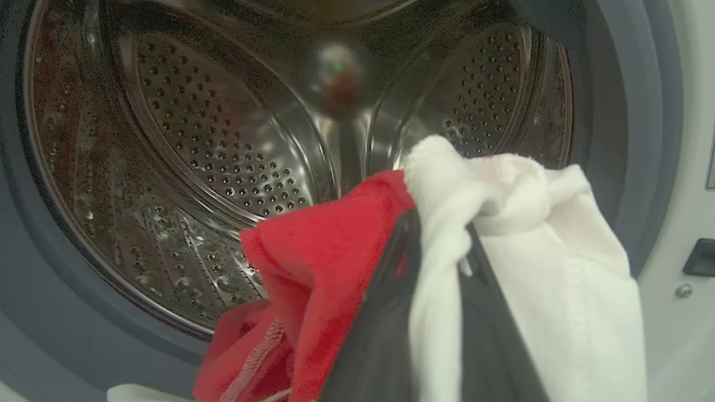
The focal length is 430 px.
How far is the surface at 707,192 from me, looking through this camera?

7.5 in.

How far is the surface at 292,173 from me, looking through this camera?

21.6 in.

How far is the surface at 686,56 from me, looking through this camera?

6.3 in.

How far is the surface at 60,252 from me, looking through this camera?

10.4 in.

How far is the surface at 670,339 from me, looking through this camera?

9.3 in.

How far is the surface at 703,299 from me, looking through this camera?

8.7 in.

